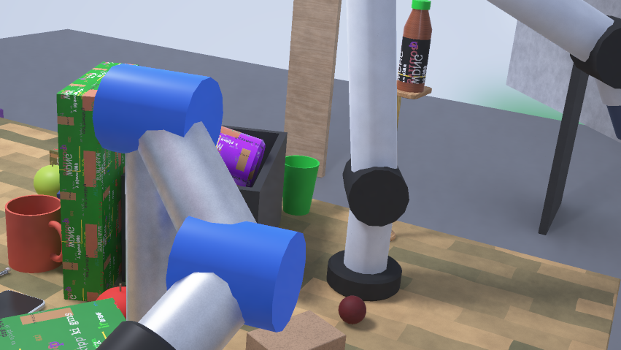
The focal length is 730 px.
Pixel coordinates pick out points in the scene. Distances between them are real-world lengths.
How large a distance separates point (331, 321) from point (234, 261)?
2.071 ft

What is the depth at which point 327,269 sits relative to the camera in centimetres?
115.3

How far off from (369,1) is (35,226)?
0.58 metres

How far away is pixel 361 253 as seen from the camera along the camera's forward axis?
110.2 cm

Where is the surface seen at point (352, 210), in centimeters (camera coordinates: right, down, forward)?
(6.0, 5.2, 105.9)

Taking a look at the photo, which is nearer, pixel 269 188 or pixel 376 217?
pixel 376 217

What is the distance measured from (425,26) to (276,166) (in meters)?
0.33

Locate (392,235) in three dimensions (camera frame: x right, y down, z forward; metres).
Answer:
(0.147, 0.109, 1.319)

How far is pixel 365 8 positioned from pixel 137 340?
2.212ft

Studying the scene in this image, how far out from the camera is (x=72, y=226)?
1.00 m

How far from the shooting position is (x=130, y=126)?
0.49m

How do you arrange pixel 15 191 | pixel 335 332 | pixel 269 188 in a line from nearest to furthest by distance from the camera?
pixel 335 332, pixel 269 188, pixel 15 191

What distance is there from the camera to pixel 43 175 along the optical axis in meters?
1.33

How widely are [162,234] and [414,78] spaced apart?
29.34 inches

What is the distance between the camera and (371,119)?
1.03m

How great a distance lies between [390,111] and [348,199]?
0.14m

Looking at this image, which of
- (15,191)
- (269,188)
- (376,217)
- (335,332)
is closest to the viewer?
(335,332)

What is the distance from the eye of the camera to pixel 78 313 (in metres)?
0.86

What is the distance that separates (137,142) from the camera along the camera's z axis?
1.639ft

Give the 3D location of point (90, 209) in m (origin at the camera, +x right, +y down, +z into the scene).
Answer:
(-0.298, 0.046, 0.987)

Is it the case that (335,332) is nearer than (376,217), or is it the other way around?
(335,332)

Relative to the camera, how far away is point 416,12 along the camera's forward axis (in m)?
1.17
